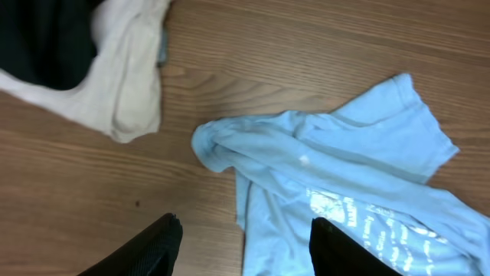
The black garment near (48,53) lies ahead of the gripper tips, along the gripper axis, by 159 mm.
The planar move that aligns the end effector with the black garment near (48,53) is 175 mm left and 44 mm up.
